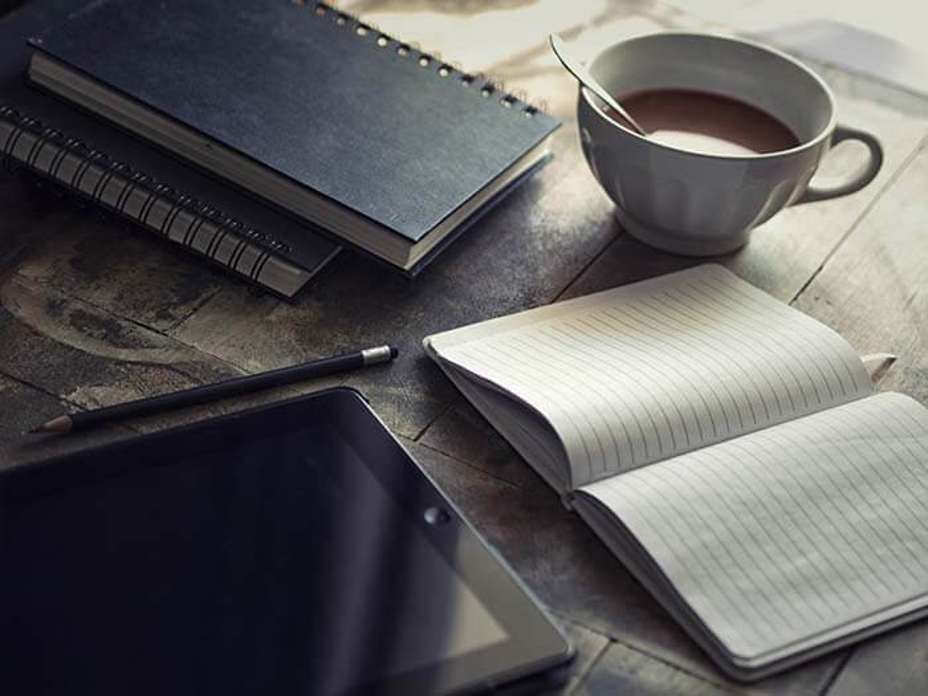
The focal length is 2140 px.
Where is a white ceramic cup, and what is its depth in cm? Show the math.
Pixel: (699, 179)
Opposite edges: (582, 137), (882, 150)
Apparent span = √((882 - 582)² + (150 - 137)²) = 300 px
Real span ≈ 13.7 cm
Distance from the camera = focal length × real span / apparent span = 2140 × 13.7 / 300 = 97.7 cm
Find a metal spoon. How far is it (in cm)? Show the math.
Pixel: (591, 82)
Opposite edges: (552, 35), (644, 135)
Apparent span = √((644 - 552)² + (135 - 35)²) = 136 px
Real span ≈ 6.2 cm
Distance from the camera = focal length × real span / apparent span = 2140 × 6.2 / 136 = 97.6 cm
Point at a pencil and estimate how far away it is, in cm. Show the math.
Pixel: (218, 391)
Opposite edges: (29, 431), (395, 351)
Apparent span = √((395 - 29)² + (431 - 351)²) = 375 px
Real span ≈ 15.5 cm
Distance from the camera = focal length × real span / apparent span = 2140 × 15.5 / 375 = 88.5 cm
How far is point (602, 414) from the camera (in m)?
0.87
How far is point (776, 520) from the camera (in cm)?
84.2
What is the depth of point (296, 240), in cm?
94.7
